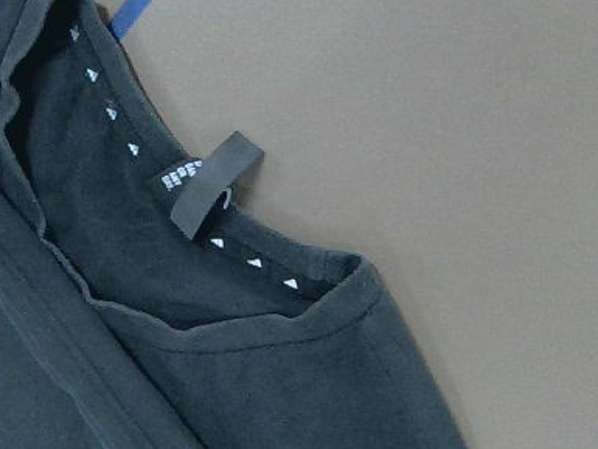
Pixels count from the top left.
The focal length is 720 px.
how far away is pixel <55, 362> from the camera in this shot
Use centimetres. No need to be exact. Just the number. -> 34
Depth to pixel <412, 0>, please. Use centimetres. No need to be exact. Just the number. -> 30
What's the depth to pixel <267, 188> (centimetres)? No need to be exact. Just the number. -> 32
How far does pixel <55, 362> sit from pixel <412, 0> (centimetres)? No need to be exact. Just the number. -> 23
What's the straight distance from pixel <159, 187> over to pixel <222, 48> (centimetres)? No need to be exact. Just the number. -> 7
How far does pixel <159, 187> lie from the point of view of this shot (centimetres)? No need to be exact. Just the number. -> 32
